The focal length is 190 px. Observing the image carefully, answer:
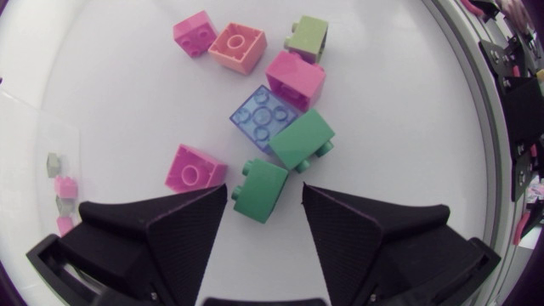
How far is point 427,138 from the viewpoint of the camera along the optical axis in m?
0.11

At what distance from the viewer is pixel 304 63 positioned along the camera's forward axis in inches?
4.18

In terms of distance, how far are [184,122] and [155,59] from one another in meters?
0.09

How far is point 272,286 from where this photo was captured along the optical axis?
114mm

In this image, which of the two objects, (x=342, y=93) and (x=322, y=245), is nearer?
(x=322, y=245)

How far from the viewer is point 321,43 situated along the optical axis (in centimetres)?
11.8

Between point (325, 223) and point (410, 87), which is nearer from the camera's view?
point (325, 223)

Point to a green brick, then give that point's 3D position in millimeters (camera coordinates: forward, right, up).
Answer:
[257,191], at (98, -3, -28)

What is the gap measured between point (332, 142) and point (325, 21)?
84 millimetres

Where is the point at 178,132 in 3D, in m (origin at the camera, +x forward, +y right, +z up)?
(0.147, -0.070, 0.005)

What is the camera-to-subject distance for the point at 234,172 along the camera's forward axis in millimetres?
133

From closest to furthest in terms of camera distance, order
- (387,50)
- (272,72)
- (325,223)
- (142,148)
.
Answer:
(325,223)
(272,72)
(387,50)
(142,148)

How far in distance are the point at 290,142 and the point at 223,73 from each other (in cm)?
8.7

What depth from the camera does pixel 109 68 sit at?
0.19m

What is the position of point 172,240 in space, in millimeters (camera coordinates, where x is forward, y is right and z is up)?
(48, -28, -31)

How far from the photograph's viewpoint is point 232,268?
4.77 inches

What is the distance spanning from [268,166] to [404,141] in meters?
0.10

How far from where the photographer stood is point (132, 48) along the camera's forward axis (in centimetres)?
18.1
